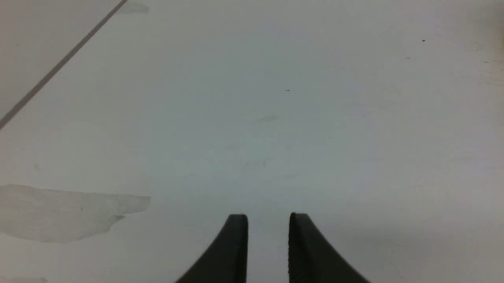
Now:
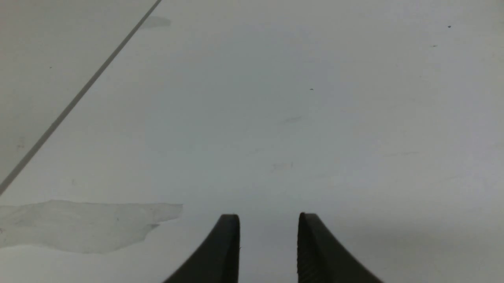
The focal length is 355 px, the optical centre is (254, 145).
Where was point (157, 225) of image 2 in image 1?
[123, 216]
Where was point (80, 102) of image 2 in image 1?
[48, 84]
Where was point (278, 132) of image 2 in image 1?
[253, 130]
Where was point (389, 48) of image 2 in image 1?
[366, 55]
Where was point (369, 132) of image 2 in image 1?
[343, 136]
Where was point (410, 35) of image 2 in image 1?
[387, 44]
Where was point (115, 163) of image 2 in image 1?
[82, 150]
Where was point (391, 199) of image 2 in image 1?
[359, 202]
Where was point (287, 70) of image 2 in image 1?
[266, 69]
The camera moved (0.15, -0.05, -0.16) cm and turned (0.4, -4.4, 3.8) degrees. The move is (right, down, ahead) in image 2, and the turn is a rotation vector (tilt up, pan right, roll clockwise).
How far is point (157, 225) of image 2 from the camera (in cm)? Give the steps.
In image 1: (123, 216)
Lens distortion: small
Without the rotation = (123, 216) rotated by (-0.4, 4.4, -3.8) degrees = (158, 224)
Shift in x = 158 − 157 = 1 px, too small to triangulate
Depth ≈ 27.9 cm
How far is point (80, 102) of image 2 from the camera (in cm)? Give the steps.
In image 1: (48, 84)
Lens distortion: small
Without the rotation = (48, 84) rotated by (-0.4, 4.4, -3.8) degrees = (80, 101)
Shift in y = 101 − 102 = -1 px, too small to triangulate
Depth ≈ 43.1 cm
